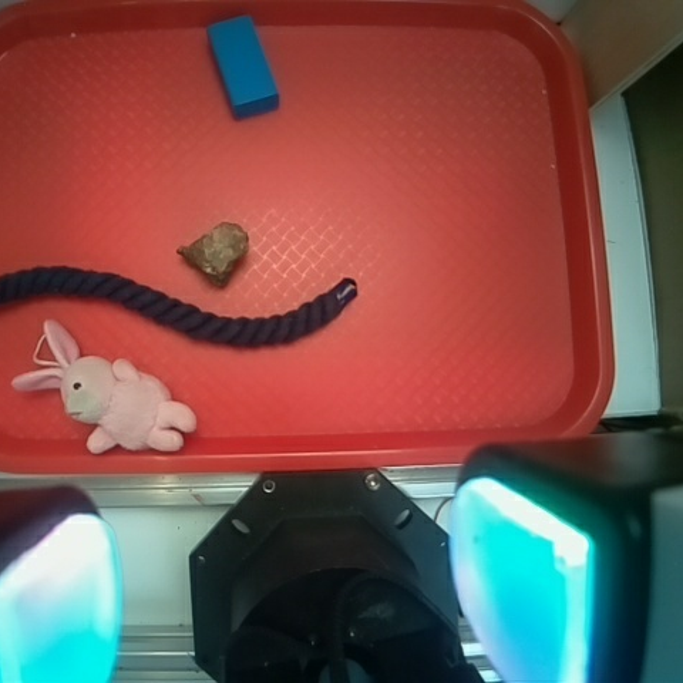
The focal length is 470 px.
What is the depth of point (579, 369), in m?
0.289
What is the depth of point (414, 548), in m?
0.263
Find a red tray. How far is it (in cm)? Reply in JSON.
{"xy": [581, 256], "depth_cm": 29.0}
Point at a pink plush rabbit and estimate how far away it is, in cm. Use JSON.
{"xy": [111, 399], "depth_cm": 26.5}
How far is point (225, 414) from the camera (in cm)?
28.5
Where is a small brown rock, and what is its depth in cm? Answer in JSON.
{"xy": [214, 253], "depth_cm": 27.2}
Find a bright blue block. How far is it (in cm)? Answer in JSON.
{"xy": [242, 64], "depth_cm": 29.4}
